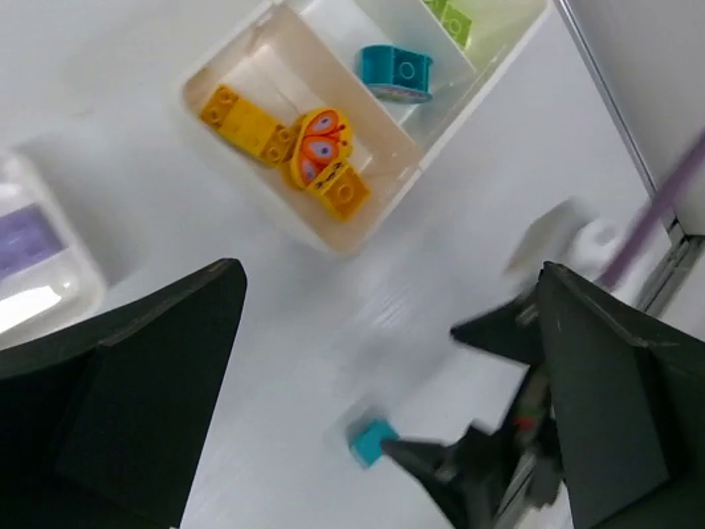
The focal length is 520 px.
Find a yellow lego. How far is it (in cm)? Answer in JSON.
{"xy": [339, 187], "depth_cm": 36.2}
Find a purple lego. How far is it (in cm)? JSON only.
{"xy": [19, 240], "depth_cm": 29.2}
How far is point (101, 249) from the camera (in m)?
0.332
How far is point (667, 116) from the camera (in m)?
0.627
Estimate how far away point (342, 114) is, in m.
0.385
